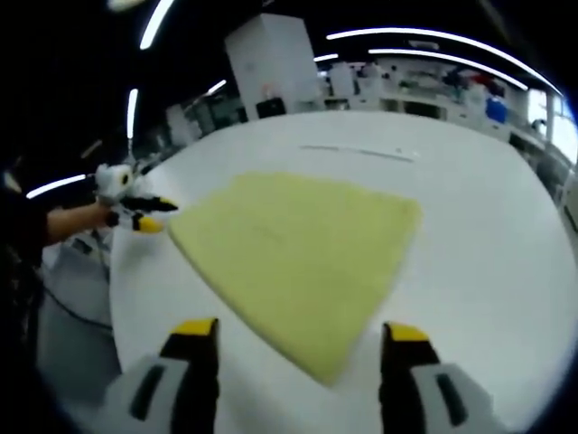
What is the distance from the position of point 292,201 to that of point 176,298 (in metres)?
0.201

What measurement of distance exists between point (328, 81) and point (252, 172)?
2.576 meters

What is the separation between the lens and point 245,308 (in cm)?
15.9

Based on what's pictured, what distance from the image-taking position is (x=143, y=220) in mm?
255

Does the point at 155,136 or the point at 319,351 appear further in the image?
the point at 155,136

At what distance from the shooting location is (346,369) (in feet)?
0.335

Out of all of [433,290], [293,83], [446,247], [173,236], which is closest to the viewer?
[433,290]

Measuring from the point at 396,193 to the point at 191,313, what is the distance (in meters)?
0.283

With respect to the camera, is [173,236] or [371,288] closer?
[371,288]

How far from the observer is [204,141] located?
122.1cm

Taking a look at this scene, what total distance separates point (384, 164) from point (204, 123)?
5688 mm

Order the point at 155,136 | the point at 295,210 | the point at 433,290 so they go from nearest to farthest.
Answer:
the point at 433,290 < the point at 295,210 < the point at 155,136

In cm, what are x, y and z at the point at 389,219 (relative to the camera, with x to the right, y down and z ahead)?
(10.2, -1.4, 18.9)

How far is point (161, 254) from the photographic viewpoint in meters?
0.263

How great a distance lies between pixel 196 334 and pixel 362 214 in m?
0.195

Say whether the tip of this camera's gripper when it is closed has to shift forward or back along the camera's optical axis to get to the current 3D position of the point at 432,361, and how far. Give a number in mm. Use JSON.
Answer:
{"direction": "back", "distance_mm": 75}

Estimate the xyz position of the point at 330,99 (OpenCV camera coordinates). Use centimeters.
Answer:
(44.6, -177.1, 203.7)

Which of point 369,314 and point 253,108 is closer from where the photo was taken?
point 369,314

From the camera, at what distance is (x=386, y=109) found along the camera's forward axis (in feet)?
6.010

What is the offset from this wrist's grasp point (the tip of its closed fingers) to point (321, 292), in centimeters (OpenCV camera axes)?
(1.0, -0.5, 2.5)

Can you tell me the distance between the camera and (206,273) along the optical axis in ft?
0.672

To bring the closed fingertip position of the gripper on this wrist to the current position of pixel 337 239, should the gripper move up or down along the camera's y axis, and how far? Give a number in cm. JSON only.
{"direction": "up", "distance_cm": 4.9}

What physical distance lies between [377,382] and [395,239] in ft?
0.426

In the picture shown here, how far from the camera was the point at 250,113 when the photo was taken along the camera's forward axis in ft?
8.718

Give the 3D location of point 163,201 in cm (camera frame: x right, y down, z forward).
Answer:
(-28.7, -6.8, 33.1)

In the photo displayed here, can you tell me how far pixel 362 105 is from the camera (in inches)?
71.54

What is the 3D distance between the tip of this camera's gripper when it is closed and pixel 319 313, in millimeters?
16
